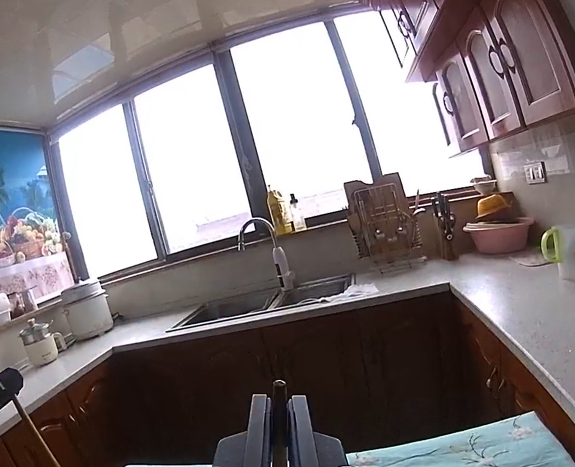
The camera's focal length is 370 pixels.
### point (407, 391) or point (95, 349) nearer to camera
Point (407, 391) is closer to the camera.

### For the log: distance between point (407, 391) and point (456, 382)?
Estimated: 0.18 m.

### How far is point (229, 199) from where the picture was taken?
That's 2.02 m.

### Now determine: point (456, 382) or point (67, 201), which is farther from the camera?
Point (67, 201) is further away.

### Estimate the distance between the camera and point (376, 404).
Its depth is about 1.20 m.

### Depth of point (209, 424) from the viewer?
I'd say 1.33 m.

